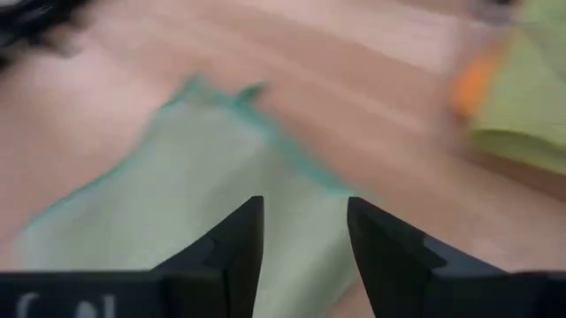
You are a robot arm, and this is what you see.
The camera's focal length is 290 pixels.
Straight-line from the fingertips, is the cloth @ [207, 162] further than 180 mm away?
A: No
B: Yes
A
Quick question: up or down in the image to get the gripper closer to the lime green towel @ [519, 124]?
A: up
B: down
A
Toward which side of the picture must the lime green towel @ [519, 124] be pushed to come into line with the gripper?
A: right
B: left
B
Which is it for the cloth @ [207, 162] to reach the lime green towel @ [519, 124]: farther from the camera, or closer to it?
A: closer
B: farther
A
